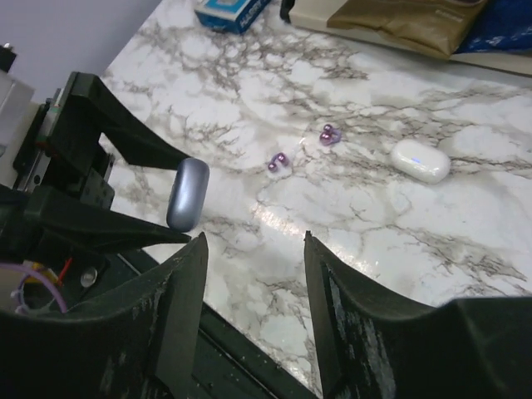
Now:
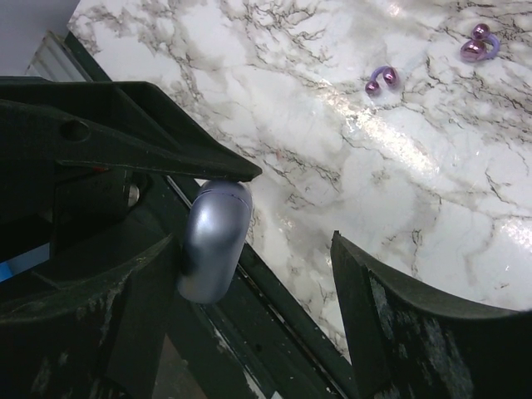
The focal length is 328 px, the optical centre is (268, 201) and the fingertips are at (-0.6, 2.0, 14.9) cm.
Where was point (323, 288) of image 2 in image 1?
[258, 313]
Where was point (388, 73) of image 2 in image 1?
[280, 156]
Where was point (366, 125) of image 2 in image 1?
[272, 191]
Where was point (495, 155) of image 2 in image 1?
[353, 195]
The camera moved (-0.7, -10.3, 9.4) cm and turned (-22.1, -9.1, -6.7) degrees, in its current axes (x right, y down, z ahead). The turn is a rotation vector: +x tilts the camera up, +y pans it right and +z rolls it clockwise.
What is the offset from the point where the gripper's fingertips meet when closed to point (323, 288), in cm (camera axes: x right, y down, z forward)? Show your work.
Match in image 1: (258, 313)
Lens distortion: small
With the camera's turn undone = (258, 313) rotated by (22.1, 9.1, 6.7) degrees = (305, 184)
Shift in y = 184 − 288 = -104 px
Pixels from centre = 184 − 201 = -17 px
Depth = (focal length × move down − pixels from centre × move ahead) / shift = (328 × (-10.3) − (-17) × 9.4) / (-104) = (-3378.4 − (-159.8)) / (-104) = -3218.6 / (-104) = 30.9 cm
Right of the camera = (x − centre x) × depth / focal length = (323 − 268) × 30.9 / 328 = 5.2 cm
Down from the camera = (y − centre y) × depth / focal length = (288 − 201) × 30.9 / 328 = 8.2 cm
From the fingertips = (right, down, depth) − fingertips = (5.2, 8.2, 30.9) − (-0.6, 2.0, 14.9) = (5.8, 6.2, 16.0) cm
Between the fingers? no
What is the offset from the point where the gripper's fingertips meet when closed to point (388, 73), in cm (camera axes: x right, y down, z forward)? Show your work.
Match in image 1: (280, 156)
Lens distortion: small
With the camera's turn undone = (280, 156) rotated by (22.1, 9.1, 6.7) degrees = (354, 15)
Shift in y = 15 − 73 = -58 px
Pixels from centre = 15 − 201 = -186 px
Depth = (focal length × move down − pixels from centre × move ahead) / shift = (328 × (-10.3) − (-186) × 9.4) / (-58) = (-3378.4 − (-1748.4)) / (-58) = -1630 / (-58) = 28.1 cm
Right of the camera ≈ 10.4 cm
Down from the camera ≈ -11.1 cm
From the fingertips = (right, down, depth) − fingertips = (10.4, -11.1, 28.1) − (-0.6, 2.0, 14.9) = (11.0, -13.1, 13.2) cm
Between the fingers? no
